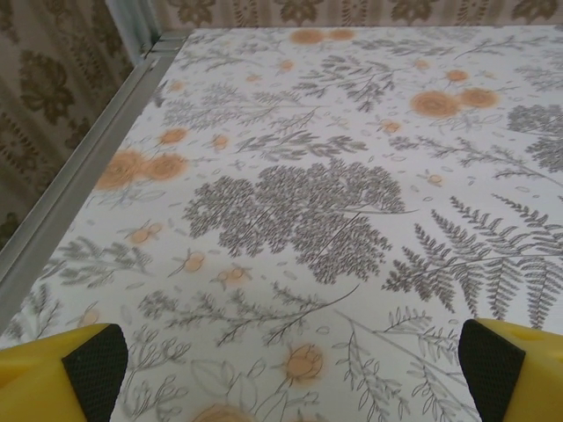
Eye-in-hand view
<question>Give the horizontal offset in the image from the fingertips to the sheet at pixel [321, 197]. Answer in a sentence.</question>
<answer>The lateral move that lines the hand up with the sheet at pixel [321, 197] is 2.4 centimeters right.</answer>
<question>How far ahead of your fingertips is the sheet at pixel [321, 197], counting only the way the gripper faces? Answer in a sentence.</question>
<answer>Along the tool axis, the sheet at pixel [321, 197] sits beyond the tool tip by 16.0 centimeters.</answer>
